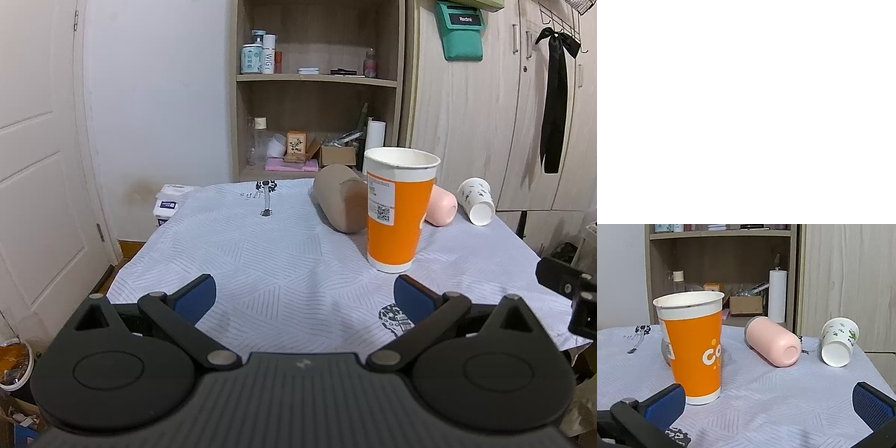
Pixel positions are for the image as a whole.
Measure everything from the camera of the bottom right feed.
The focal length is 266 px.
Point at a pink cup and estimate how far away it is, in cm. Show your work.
Position in the image: (774, 341)
Edge pixels: (762, 357), (782, 326)
Apparent size = √((782 − 762)² + (357 − 326)²) = 37 px
Physical size ≈ 6.2 cm
Distance = focal length × physical size / apparent size = 266 × 6.2 / 37 = 44.6 cm
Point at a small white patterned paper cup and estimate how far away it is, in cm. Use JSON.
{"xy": [838, 341], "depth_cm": 43.2}
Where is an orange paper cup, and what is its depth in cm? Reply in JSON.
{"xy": [694, 346], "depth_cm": 29.8}
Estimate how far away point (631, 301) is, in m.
1.188
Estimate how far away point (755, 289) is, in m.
1.034
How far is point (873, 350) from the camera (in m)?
0.825
